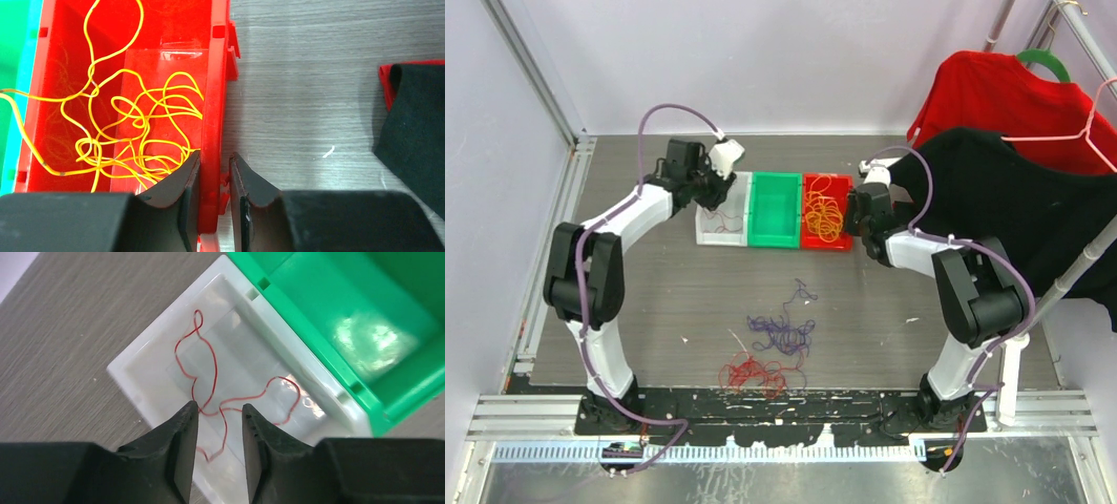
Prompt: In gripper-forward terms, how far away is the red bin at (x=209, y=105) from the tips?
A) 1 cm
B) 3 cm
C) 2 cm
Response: A) 1 cm

